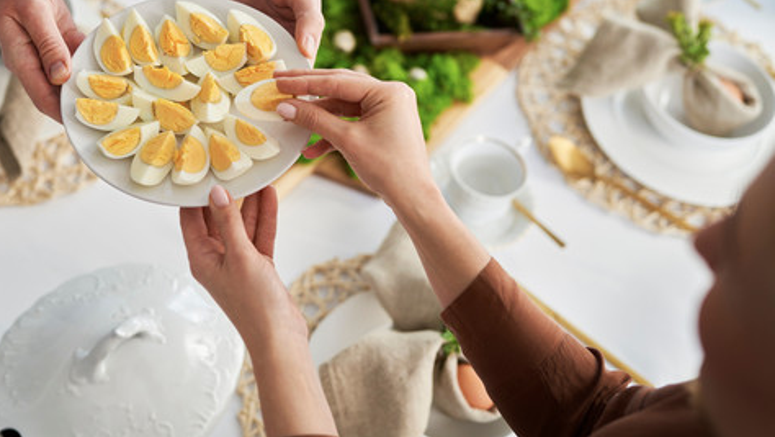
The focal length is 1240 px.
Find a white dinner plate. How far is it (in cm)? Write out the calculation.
Pixel: (169, 187)
Opposite edges: (64, 121), (306, 131)
Apparent size = sqrt((306 - 64)**2 + (131 - 121)**2) = 242 px
Real size ~ 23.0 cm
Distance from the camera = focal length * real size / apparent size = 1240 * 23.0 / 242 = 117.9 cm
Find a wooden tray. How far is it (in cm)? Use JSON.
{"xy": [478, 77], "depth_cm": 153.3}
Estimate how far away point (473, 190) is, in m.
1.345
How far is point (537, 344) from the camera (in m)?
1.125
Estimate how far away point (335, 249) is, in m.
1.391
